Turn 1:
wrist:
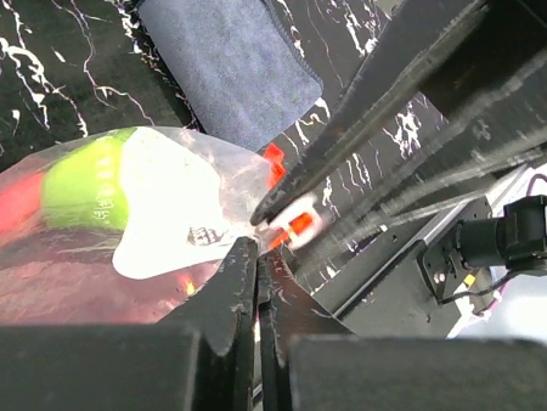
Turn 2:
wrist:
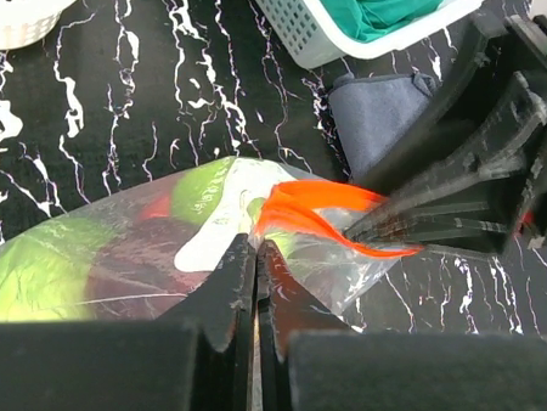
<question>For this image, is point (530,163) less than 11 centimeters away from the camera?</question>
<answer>nope</answer>
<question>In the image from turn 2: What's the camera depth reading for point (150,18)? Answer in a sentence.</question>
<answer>Point (150,18) is at a depth of 43.0 centimeters.</answer>
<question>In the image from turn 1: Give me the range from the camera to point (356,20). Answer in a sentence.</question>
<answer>The z-distance from the camera to point (356,20) is 60.5 centimeters.</answer>
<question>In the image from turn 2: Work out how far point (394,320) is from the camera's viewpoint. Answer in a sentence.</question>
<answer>The distance between the lens and point (394,320) is 47.0 centimeters.</answer>
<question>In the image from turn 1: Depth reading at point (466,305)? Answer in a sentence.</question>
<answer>Point (466,305) appears at a camera distance of 64.5 centimeters.</answer>
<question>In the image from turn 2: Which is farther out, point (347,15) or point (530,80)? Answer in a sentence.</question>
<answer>Measured from the camera, the farther of point (347,15) and point (530,80) is point (347,15).</answer>
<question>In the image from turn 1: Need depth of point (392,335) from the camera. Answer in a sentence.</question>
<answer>The camera's distance to point (392,335) comes out to 54.7 centimeters.</answer>
